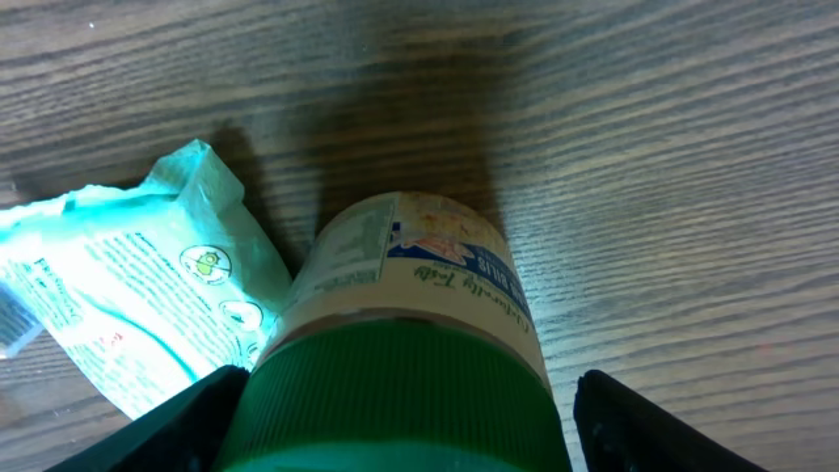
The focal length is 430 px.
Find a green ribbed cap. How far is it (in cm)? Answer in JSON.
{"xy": [388, 393], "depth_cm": 6.5}
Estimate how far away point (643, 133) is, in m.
0.118
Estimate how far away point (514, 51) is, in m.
0.109
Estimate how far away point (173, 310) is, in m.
0.121
